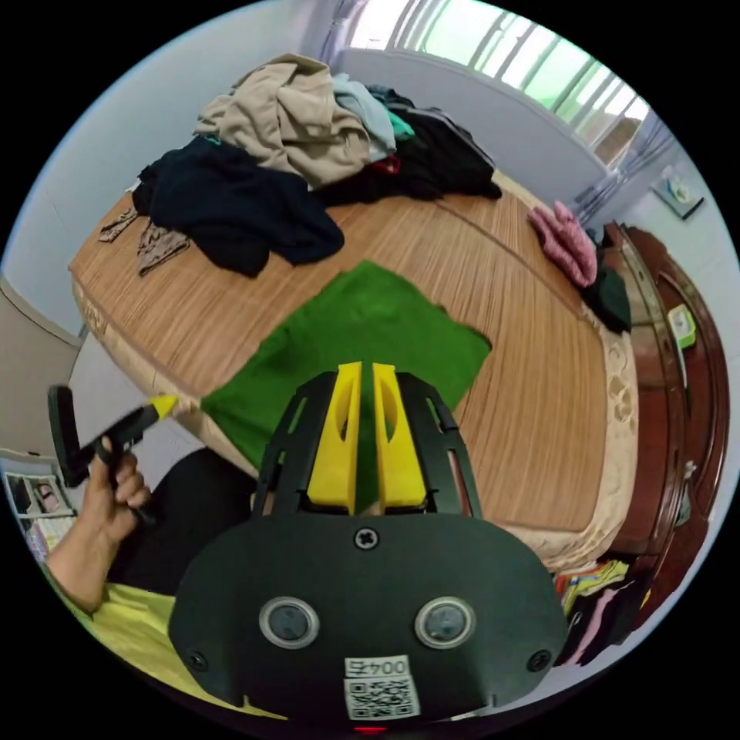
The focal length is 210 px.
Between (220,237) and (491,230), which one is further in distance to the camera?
(491,230)

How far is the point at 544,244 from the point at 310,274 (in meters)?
0.95

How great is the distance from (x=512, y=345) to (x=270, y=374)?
0.49 m

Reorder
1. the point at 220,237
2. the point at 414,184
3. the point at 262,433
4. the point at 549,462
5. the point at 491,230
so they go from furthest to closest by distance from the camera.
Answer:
the point at 491,230 → the point at 414,184 → the point at 549,462 → the point at 220,237 → the point at 262,433

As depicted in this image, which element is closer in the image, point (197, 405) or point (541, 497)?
point (197, 405)

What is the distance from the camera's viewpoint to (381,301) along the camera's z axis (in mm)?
330

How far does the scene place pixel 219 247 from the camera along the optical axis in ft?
1.03

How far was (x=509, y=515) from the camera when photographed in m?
0.32

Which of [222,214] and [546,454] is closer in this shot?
[222,214]

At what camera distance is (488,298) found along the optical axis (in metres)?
0.45

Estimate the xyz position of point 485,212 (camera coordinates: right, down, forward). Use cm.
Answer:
(40.4, -58.1, 57.1)

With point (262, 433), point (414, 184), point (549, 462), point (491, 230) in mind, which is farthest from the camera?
point (491, 230)

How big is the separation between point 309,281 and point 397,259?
0.20 meters

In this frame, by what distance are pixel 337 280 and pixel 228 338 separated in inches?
7.94

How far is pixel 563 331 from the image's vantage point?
506 millimetres

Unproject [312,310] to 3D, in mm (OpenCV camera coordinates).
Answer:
(-86, -94, 294)

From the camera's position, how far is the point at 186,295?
301 mm

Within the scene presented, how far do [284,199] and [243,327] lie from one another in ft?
0.96

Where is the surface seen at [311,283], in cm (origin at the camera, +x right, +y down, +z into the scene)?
(-11.0, -16.9, 36.3)

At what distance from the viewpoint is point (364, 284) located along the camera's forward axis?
1.091ft

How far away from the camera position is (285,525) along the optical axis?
0.05 meters

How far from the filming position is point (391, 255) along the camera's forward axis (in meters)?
0.42

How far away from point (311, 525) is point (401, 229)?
57.5 centimetres
